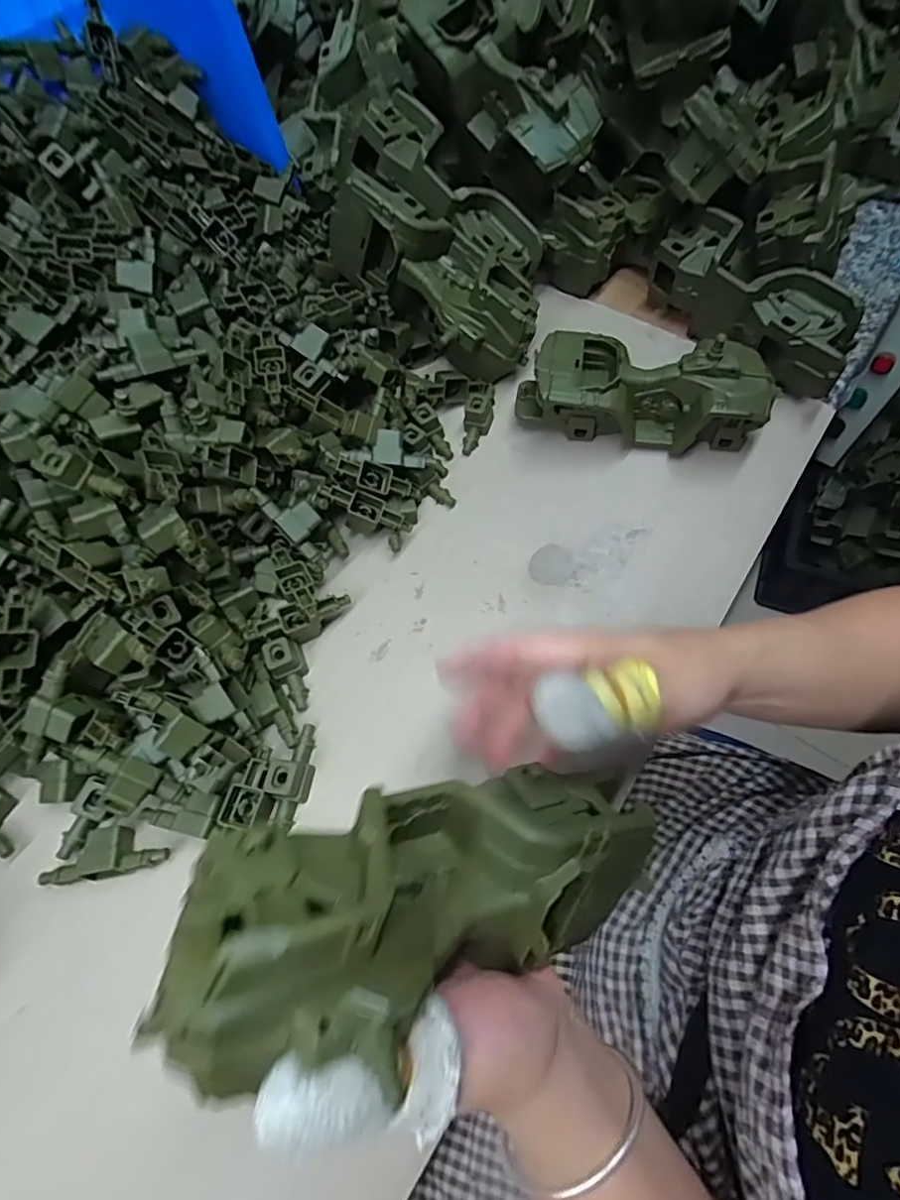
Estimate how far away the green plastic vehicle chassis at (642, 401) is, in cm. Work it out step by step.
Edge pixels: (516, 391), (774, 401)
True size ≈ 19.9 cm
Apparent size = √((774 − 516)² + (401 − 391)²) = 258 px
Focal length ≈ 570 px
Distance = focal length × true size ÷ apparent size = 570 × 19.9 ÷ 258 = 44.0 cm
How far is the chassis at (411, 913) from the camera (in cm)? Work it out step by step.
Edge pixels: (204, 1098), (571, 776)
True size ≈ 16.9 cm
Apparent size = √((571 − 204)² + (1098 − 776)²) = 488 px
Distance = focal length × true size ÷ apparent size = 570 × 16.9 ÷ 488 = 19.7 cm
